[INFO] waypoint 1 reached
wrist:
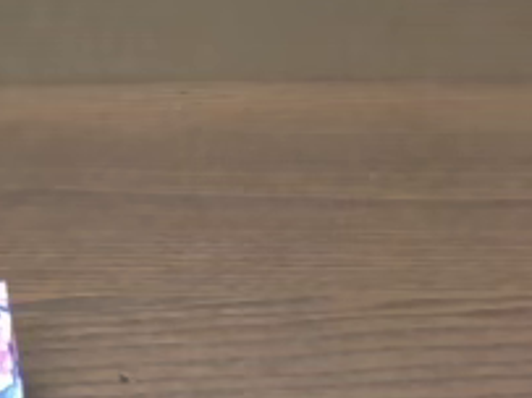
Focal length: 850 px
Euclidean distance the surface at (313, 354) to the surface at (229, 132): 22 centimetres
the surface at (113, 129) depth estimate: 56 centimetres
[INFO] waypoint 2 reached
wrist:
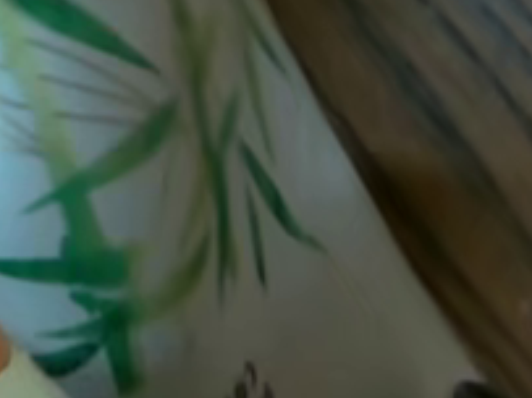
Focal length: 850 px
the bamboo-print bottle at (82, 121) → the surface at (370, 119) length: 6 centimetres
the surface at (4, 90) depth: 6 centimetres
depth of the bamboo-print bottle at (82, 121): 7 centimetres
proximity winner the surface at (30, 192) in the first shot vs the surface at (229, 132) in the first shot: the surface at (30, 192) in the first shot
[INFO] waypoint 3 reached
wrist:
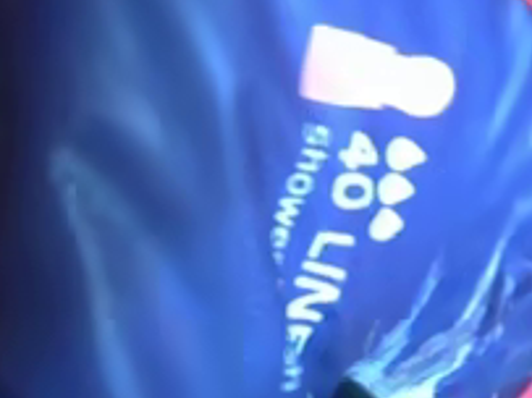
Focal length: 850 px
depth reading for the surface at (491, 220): 8 centimetres
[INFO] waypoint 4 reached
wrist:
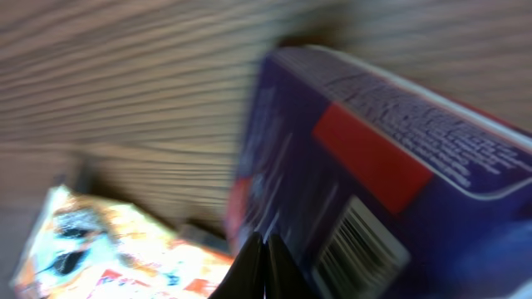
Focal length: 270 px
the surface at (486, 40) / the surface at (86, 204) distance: 28 centimetres
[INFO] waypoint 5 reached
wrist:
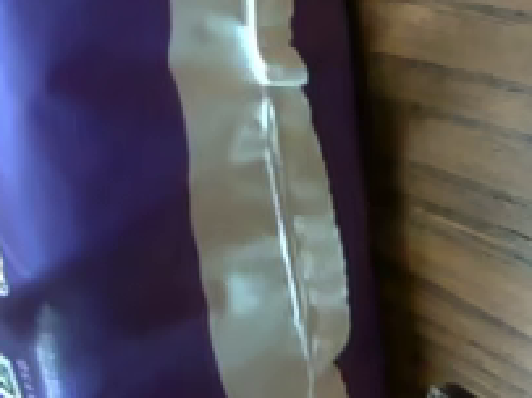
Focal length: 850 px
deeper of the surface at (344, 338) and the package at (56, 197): the surface at (344, 338)
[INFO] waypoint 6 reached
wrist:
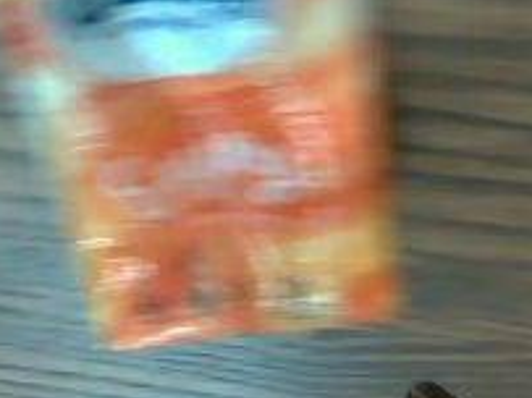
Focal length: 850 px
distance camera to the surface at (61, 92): 11 centimetres
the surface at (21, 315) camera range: 18 centimetres
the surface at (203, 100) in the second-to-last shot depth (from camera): 9 centimetres
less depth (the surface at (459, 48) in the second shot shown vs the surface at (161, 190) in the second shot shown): the surface at (161, 190) in the second shot shown
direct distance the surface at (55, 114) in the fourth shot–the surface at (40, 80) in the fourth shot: 3 centimetres
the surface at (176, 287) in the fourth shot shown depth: 23 centimetres
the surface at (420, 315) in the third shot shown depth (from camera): 8 centimetres
